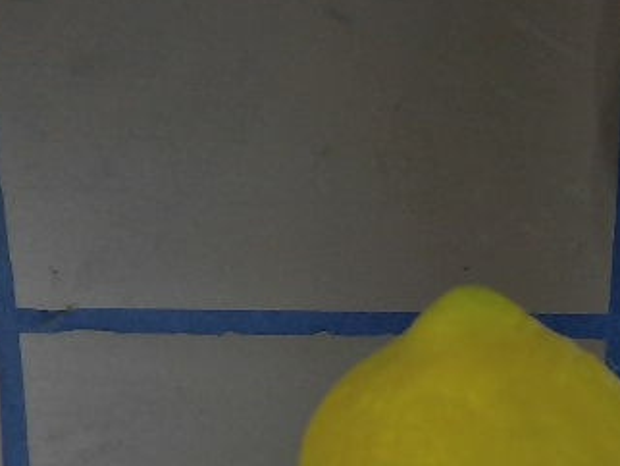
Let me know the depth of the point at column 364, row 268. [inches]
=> 13.4 in
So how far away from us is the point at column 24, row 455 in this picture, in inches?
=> 14.5 in
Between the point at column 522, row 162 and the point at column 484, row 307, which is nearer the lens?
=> the point at column 484, row 307
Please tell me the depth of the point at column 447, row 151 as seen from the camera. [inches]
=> 12.9 in
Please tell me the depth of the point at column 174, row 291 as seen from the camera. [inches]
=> 13.7 in
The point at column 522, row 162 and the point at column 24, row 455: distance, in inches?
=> 9.0 in
